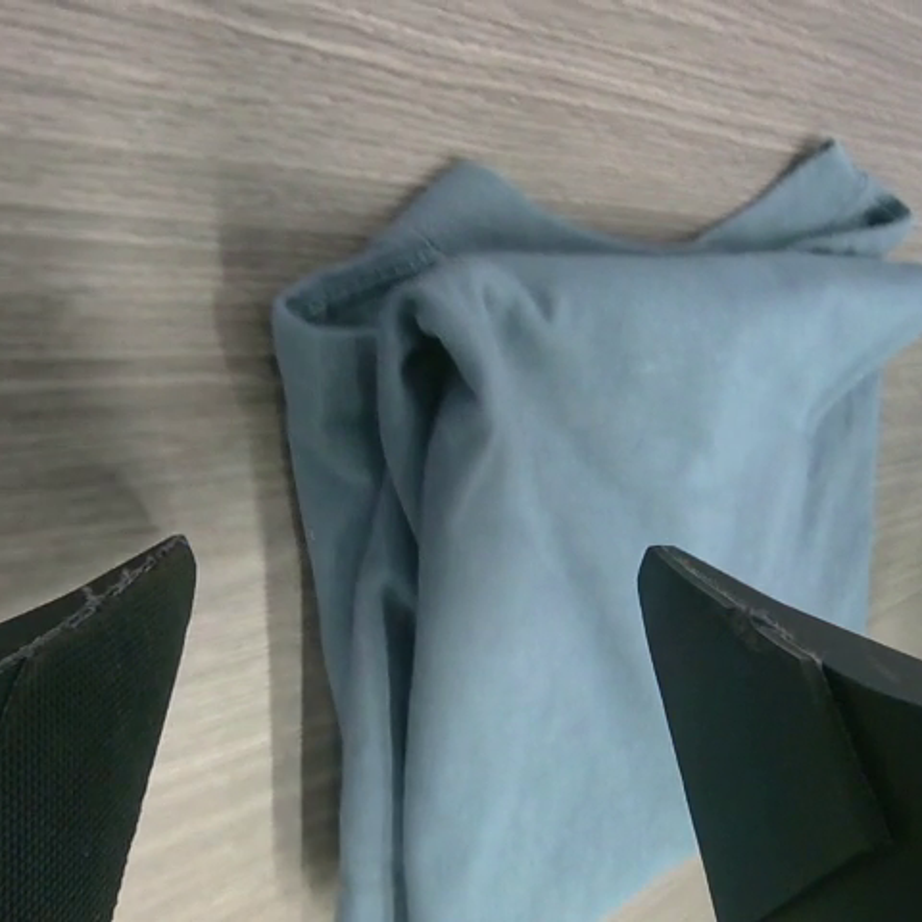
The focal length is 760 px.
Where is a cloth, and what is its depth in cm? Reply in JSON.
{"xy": [529, 398], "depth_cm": 17.1}
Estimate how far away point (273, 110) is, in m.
0.15
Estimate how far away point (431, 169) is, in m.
0.17
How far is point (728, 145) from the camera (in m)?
0.23
